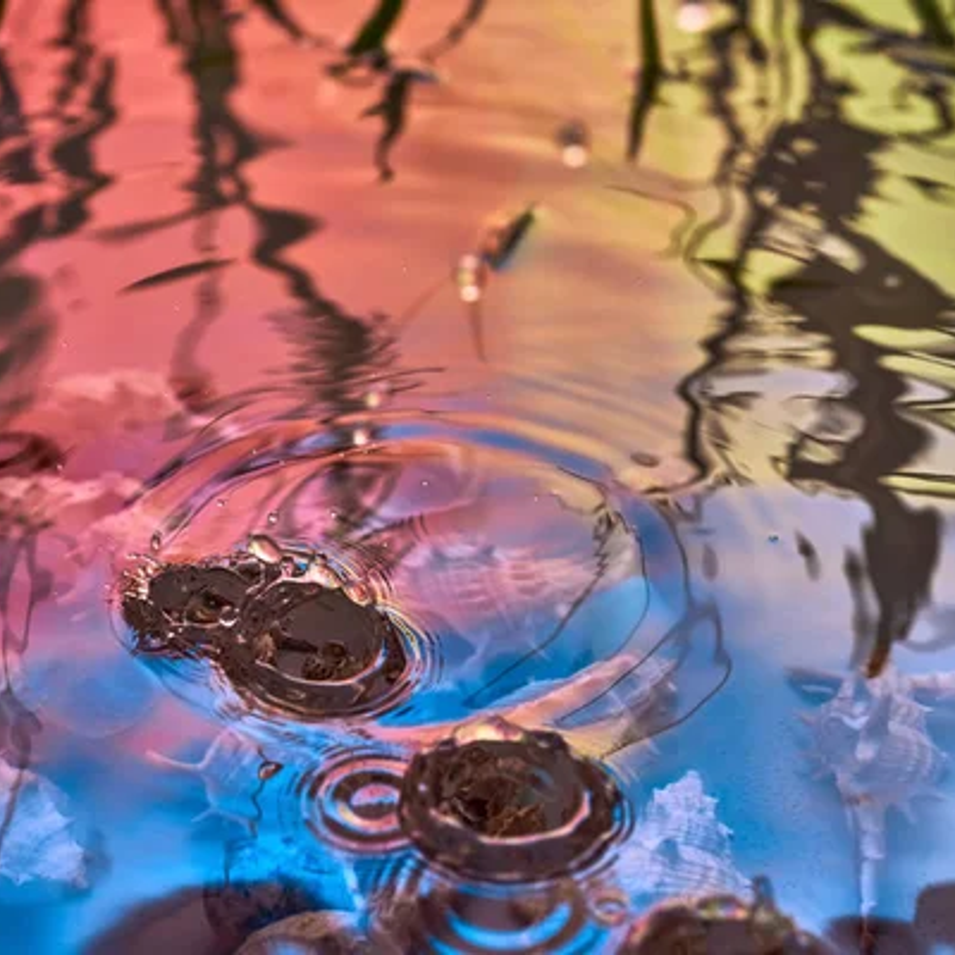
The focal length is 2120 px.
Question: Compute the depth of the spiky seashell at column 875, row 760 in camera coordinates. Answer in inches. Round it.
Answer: 26 inches

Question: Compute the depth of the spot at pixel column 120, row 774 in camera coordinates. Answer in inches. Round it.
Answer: 25 inches

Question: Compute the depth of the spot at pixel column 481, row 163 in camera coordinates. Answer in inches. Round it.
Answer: 35 inches

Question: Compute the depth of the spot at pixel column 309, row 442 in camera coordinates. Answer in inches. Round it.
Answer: 30 inches

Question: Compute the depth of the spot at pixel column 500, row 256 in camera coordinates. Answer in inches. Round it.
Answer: 33 inches

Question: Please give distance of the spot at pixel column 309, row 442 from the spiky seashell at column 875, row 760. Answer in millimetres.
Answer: 227 millimetres

